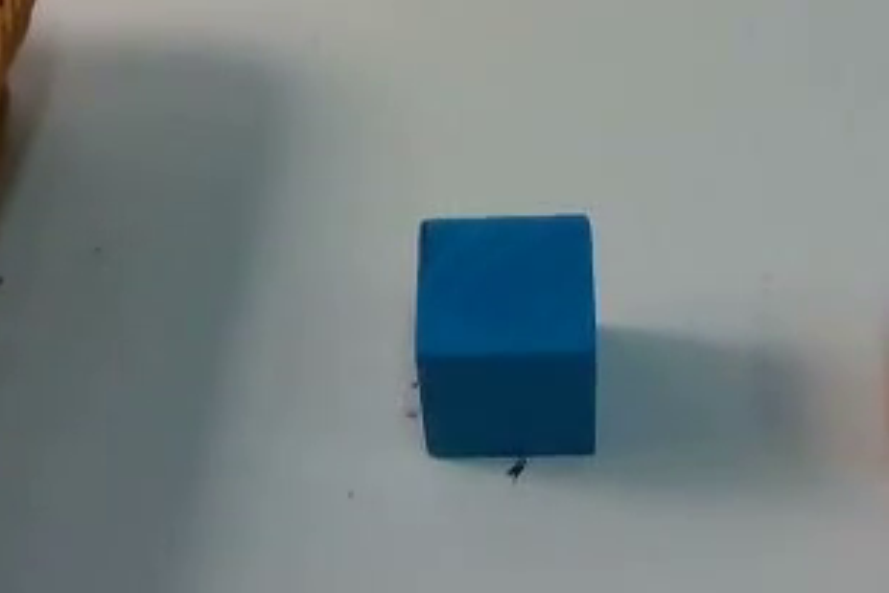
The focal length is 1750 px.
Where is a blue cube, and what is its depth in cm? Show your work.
Position in the image: (507, 280)
Edge pixels: (504, 217), (504, 456)
Span in pixels = 456 − 217 = 239 px
Physical span ≈ 6.8 cm
Depth = focal length × physical span ÷ span in pixels = 1750 × 6.8 ÷ 239 = 49.8 cm
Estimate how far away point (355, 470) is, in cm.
50.4
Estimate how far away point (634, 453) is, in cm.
50.3
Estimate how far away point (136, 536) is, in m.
0.495
